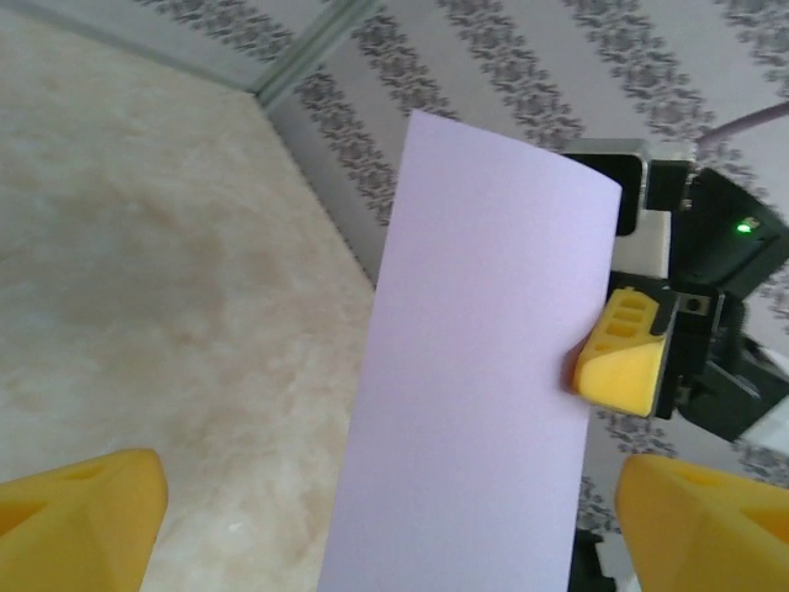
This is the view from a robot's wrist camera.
Counting only the direction the gripper points, the paper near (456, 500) is ahead of the jaw tips by 1.9 inches.
I need to move sideways to line up with the paper, and the move is 0.9 inches to the right.
The up/down offset of the paper from the tool axis, in the gripper's own frame, is 2.4 inches down.
